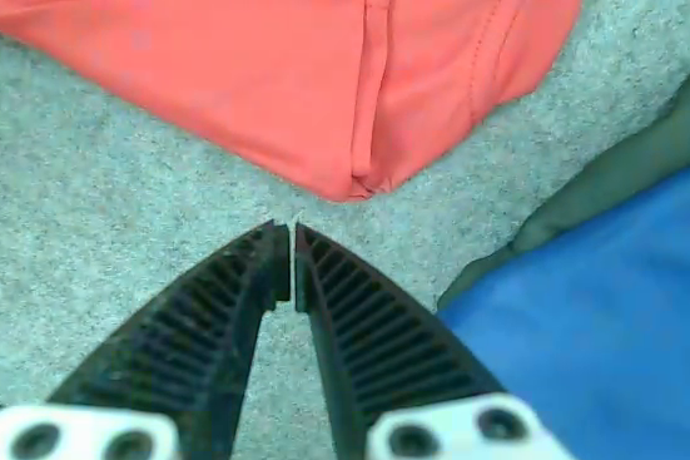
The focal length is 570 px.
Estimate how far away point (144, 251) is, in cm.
24.1
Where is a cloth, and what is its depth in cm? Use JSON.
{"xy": [327, 23], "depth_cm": 20.6}
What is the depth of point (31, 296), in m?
0.247
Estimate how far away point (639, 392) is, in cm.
20.8
